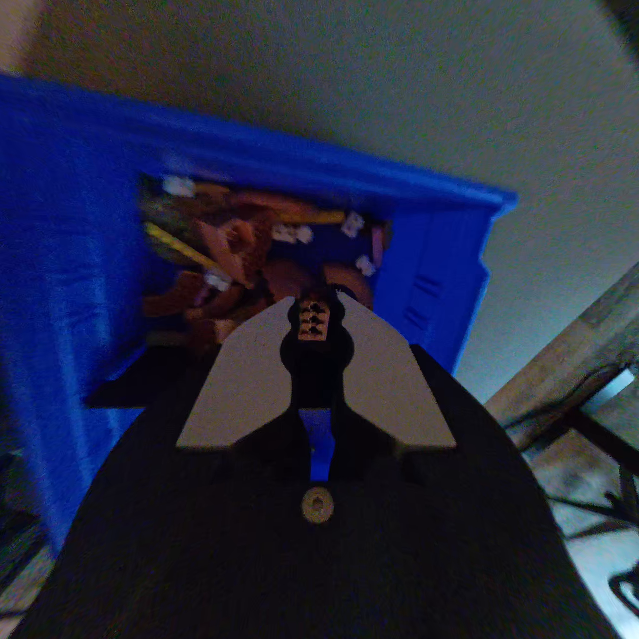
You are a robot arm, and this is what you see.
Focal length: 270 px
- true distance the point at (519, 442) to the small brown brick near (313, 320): 159 centimetres
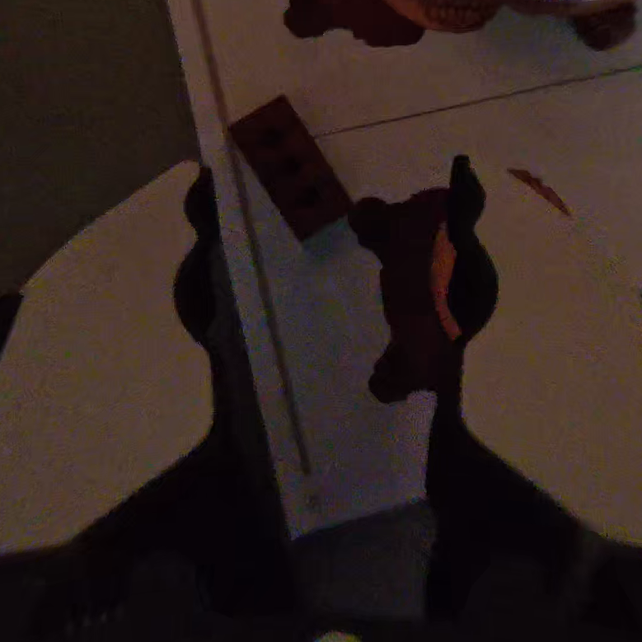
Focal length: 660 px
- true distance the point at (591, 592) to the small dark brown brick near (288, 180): 11 centimetres
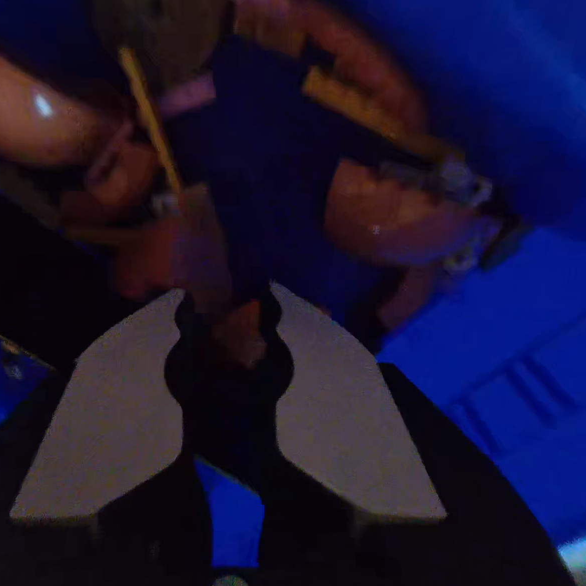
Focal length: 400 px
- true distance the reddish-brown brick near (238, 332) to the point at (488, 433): 9 centimetres
